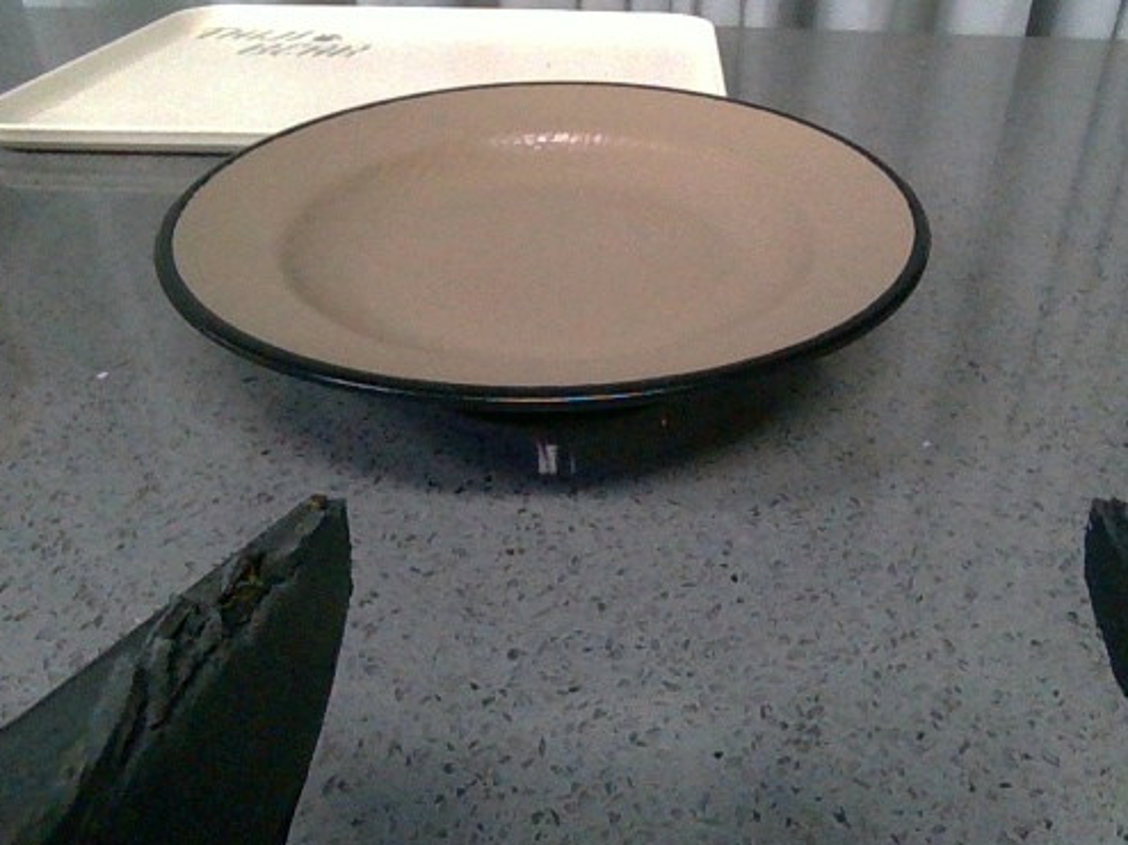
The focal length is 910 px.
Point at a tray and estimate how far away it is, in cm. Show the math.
Position in the image: (215, 76)
Edges: (35, 77), (722, 77)
Size in pixels = 722 - 35 = 687 px
Physical size ≈ 38.3 cm
Depth = focal length · physical size / size in pixels = 910 · 38.3 / 687 = 50.7 cm
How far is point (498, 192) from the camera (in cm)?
34.2
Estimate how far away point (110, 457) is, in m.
0.24
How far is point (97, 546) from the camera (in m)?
0.22
